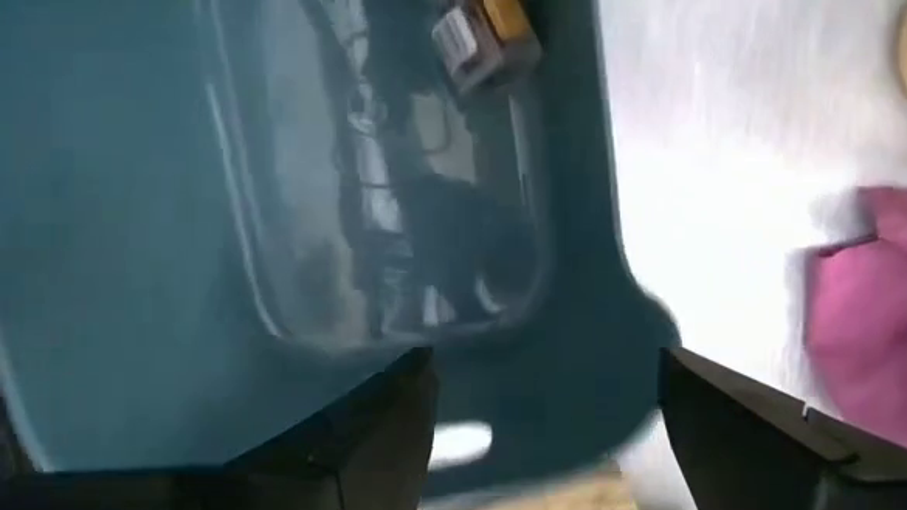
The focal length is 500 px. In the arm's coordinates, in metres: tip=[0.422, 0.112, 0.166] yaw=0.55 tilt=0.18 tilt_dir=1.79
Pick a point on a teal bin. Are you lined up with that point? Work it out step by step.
Teal bin: pixel (287, 214)
Going straight down, the gripper lands at: (506, 257)
Gap right in the picture ~ -0.116 m
Gap up in the picture ~ 0.024 m
Picture right, in the arm's axes = (cos(yaw), sin(yaw)) = (cos(0.55), sin(0.55)) = (0.853, 0.523)
Picture up, in the arm's axes = (-sin(yaw), cos(yaw)) = (-0.523, 0.853)
Move = gap right * picture right + gap up * picture up = -0.116 * (0.853, 0.523) + 0.024 * (-0.523, 0.853) = (-0.112, -0.040) m
New position = tip + move = (0.422, 0.112) + (-0.112, -0.040) = (0.310, 0.072) m
Distance to move = sqrt((-0.112)**2 + (-0.040)**2) = 0.119 m
Lined up (within 0.02 m)? 0.119 >= 0.02, so no
